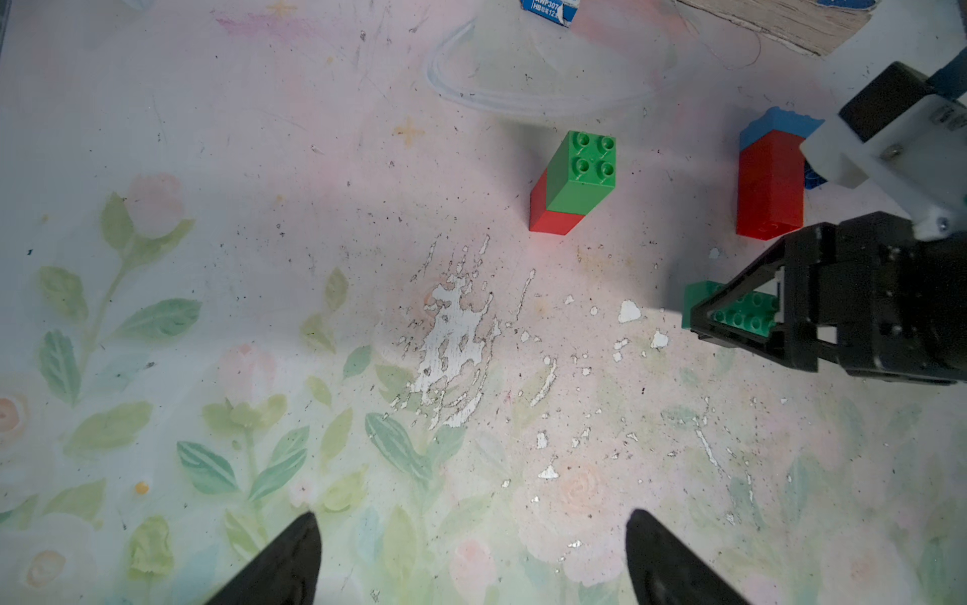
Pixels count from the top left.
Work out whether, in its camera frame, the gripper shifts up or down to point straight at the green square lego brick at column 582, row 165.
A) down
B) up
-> B
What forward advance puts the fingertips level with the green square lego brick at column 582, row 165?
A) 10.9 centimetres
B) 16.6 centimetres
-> B
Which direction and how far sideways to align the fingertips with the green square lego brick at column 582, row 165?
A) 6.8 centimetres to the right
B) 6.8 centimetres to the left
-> A
